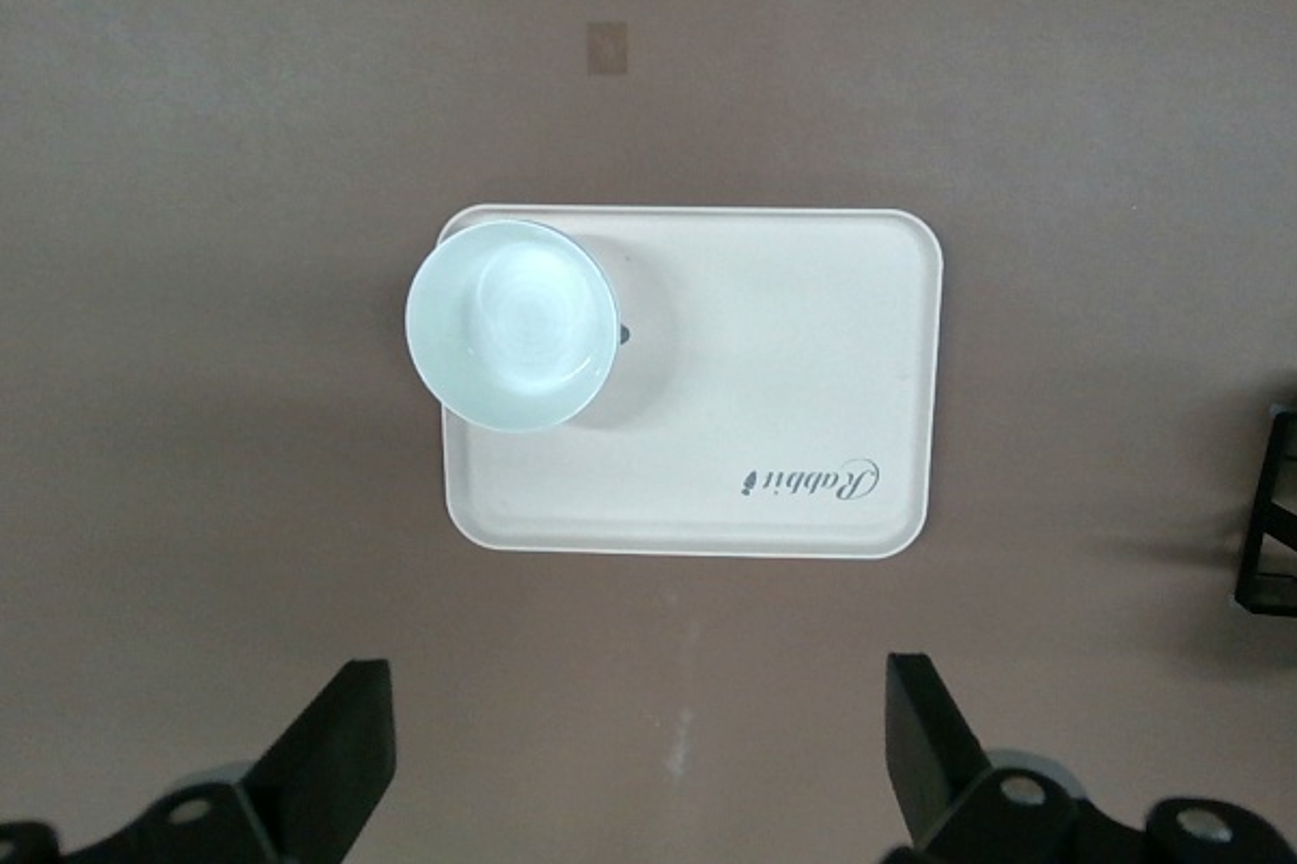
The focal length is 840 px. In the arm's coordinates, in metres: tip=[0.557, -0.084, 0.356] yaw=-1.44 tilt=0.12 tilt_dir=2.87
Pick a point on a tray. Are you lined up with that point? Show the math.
Tray: at (798, 369)
Where the gripper would land: (707, 339)
Offset right in the picture ≈ 0.056 m
Offset up in the picture ≈ -0.019 m
Picture right, in the arm's axes = (cos(yaw), sin(yaw)) = (cos(-1.44), sin(-1.44)) = (0.130, -0.991)
Picture up, in the arm's axes = (-sin(yaw), cos(yaw)) = (0.991, 0.130)
Move = offset right × picture right + offset up × picture up = 0.056 × (0.130, -0.991) + (-0.019) × (0.991, 0.130) = (-0.012, -0.058) m
Target = tip + move = (0.557, -0.084) + (-0.012, -0.058) = (0.545, -0.142) m
Distance to move = √((-0.012)² + (-0.058)²) = 0.059 m
Lined up (within 0.02 m)? 0.059 ≥ 0.02, so no
